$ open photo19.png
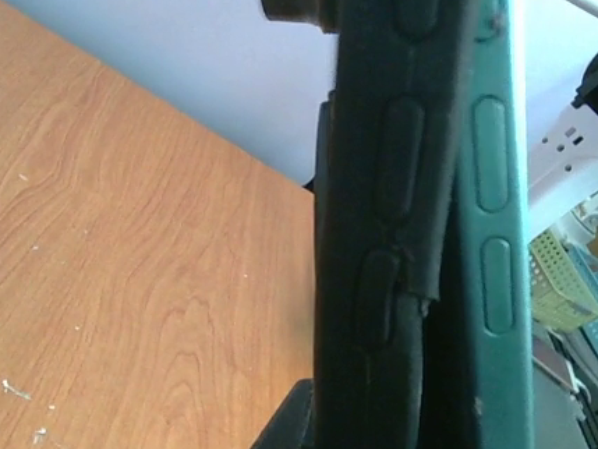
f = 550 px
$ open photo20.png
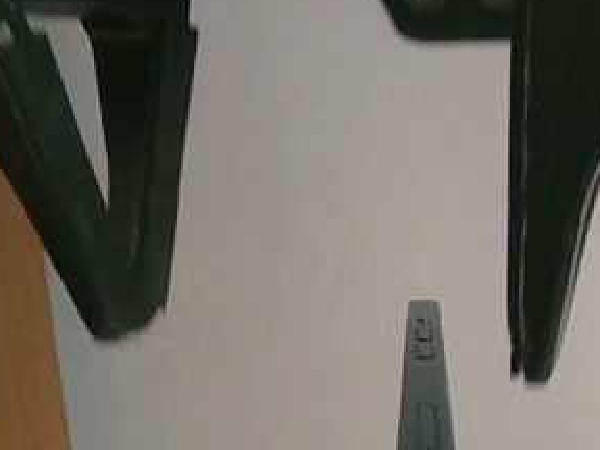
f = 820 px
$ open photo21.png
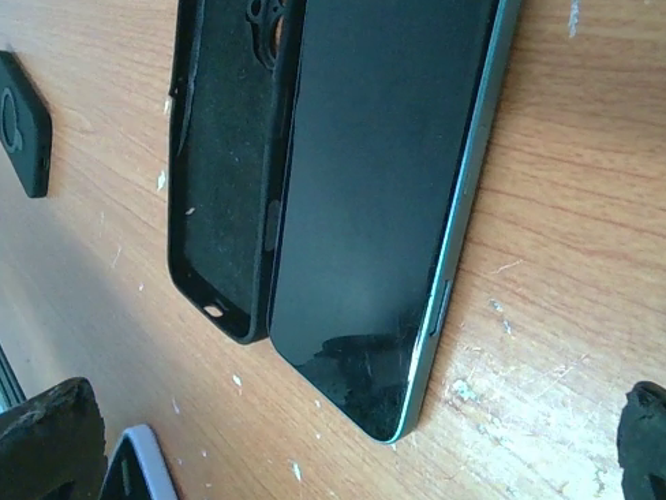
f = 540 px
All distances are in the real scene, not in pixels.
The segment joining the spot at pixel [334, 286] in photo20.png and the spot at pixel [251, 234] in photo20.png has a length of 0.07m.
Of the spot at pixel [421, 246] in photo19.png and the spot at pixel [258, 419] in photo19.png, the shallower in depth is the spot at pixel [421, 246] in photo19.png.
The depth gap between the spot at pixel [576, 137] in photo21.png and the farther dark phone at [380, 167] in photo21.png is 0.03m.
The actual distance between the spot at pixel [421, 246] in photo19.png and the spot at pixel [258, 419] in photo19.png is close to 0.44m.
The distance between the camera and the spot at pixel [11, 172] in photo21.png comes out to 0.53m.
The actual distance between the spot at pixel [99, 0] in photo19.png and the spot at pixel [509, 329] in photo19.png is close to 0.71m.
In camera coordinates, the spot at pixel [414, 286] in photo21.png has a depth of 0.14m.
